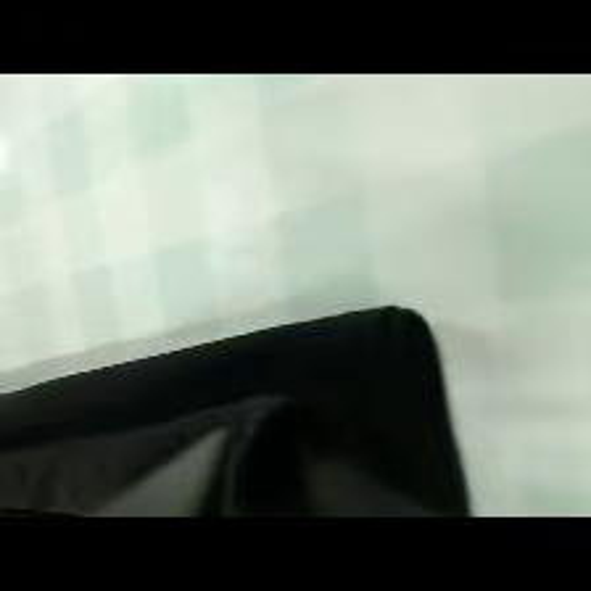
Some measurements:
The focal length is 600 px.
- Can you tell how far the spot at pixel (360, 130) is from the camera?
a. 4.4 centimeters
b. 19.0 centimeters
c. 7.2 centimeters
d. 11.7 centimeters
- b. 19.0 centimeters
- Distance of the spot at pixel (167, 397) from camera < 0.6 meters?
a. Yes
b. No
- a. Yes
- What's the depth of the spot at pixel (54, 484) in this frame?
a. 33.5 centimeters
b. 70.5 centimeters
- a. 33.5 centimeters
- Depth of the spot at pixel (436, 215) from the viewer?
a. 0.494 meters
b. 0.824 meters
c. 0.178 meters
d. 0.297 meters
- c. 0.178 meters
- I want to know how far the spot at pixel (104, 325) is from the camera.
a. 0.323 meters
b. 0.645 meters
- a. 0.323 meters
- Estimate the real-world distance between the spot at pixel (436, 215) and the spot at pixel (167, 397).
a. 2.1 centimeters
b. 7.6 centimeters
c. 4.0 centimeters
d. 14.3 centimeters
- d. 14.3 centimeters
